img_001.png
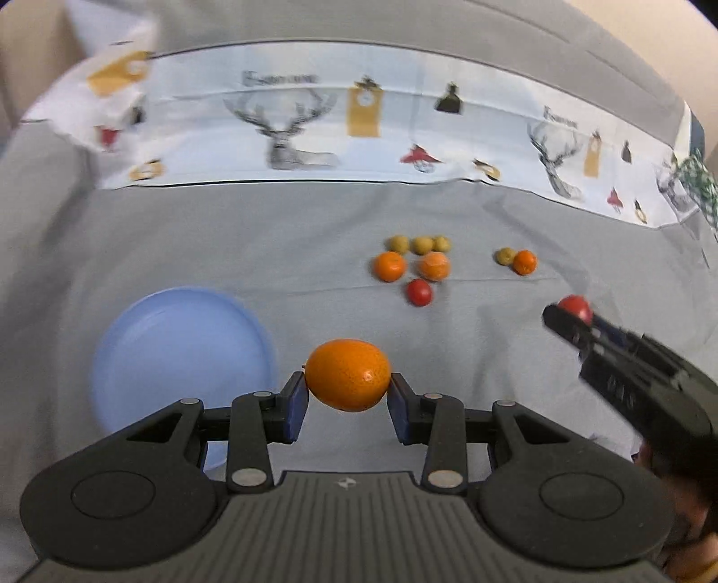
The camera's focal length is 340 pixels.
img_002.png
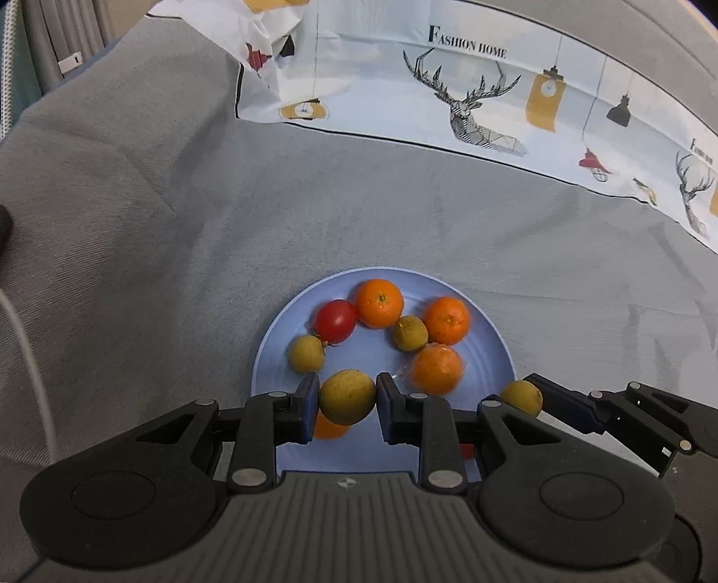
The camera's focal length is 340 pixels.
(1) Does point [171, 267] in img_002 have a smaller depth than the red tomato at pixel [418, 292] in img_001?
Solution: Yes.
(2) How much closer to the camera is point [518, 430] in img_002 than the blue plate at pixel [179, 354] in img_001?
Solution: 22.9 centimetres.
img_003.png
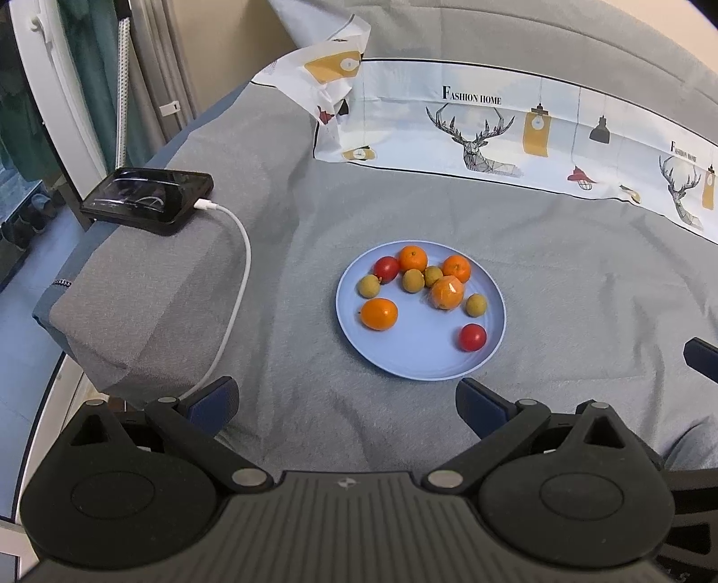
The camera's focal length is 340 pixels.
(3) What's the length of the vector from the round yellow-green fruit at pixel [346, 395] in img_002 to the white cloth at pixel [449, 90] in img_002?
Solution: Approx. 50.2 centimetres.
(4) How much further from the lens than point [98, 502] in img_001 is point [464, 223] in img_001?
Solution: Approx. 45.0 centimetres.
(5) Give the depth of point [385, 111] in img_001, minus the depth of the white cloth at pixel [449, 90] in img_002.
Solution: 11.2 centimetres.
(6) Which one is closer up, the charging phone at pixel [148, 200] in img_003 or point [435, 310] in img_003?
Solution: The charging phone at pixel [148, 200] in img_003.
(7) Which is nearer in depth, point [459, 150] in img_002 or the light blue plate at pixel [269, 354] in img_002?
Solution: The light blue plate at pixel [269, 354] in img_002.
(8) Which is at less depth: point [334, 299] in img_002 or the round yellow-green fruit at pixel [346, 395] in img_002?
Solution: The round yellow-green fruit at pixel [346, 395] in img_002.
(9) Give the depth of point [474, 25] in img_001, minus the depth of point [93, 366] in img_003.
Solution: 22.7 centimetres.
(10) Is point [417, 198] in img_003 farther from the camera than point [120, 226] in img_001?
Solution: Yes.
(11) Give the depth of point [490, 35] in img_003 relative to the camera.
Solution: Approx. 45.7 centimetres.
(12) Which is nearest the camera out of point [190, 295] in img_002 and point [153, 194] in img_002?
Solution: Point [153, 194] in img_002.
